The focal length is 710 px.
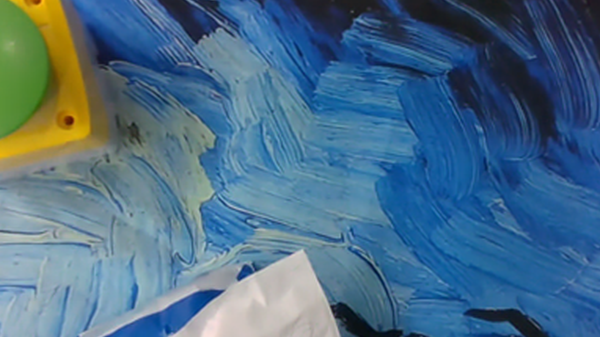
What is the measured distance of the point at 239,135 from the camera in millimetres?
356

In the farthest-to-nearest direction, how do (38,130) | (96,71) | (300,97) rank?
1. (300,97)
2. (96,71)
3. (38,130)

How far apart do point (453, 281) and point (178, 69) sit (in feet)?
0.57

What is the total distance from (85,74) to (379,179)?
0.490 ft

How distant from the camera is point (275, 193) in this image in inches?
13.96

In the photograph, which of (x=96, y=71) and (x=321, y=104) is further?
(x=321, y=104)

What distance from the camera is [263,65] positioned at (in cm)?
36.0

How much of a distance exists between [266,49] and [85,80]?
0.323 feet

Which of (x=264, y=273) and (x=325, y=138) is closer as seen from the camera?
(x=264, y=273)

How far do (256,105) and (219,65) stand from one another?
2.8 cm

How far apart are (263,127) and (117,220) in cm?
8.6

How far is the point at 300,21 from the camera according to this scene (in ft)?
1.19

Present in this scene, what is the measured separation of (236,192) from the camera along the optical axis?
354mm

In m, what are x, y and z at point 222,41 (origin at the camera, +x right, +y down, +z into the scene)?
(-0.039, -0.064, 0.360)

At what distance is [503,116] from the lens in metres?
0.36

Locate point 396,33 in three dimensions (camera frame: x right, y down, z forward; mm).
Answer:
(49, -69, 365)

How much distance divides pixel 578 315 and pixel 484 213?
0.228 feet

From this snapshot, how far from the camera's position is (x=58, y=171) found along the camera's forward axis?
1.147ft

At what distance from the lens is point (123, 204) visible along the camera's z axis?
0.35m

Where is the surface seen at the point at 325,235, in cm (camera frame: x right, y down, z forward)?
(1.3, 3.4, 35.4)

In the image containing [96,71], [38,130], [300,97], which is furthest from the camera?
[300,97]

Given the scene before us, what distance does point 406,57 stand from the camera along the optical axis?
0.36 meters

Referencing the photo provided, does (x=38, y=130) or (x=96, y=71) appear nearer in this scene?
(x=38, y=130)
